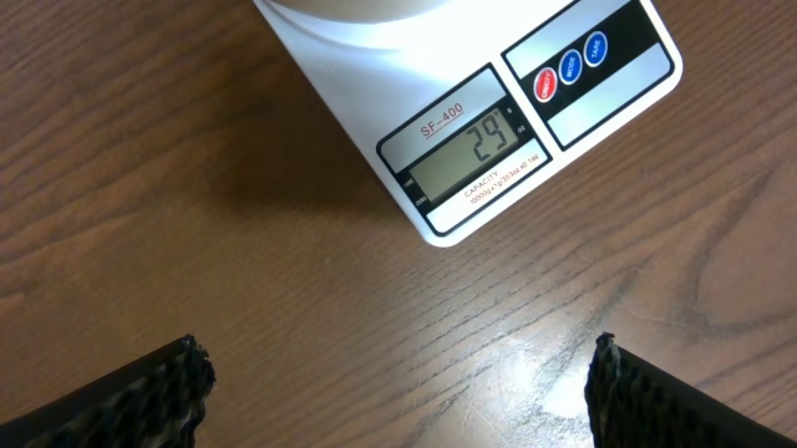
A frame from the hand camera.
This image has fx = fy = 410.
Estimate the distance that separates the scale at (475, 91) and the display at (488, 137). Use meters.
Answer: 0.022 meters
the display, width
(1) 0.086 meters
(2) 0.019 meters
(3) 0.041 meters
(4) 0.009 meters
Answer: (2) 0.019 meters
Can u tell how long the display is
(1) 0.052 meters
(2) 0.036 meters
Answer: (1) 0.052 meters
Estimate the camera's range to the scale.
(1) 1.861 meters
(2) 0.870 meters
(3) 0.190 meters
(4) 0.407 meters
Answer: (3) 0.190 meters
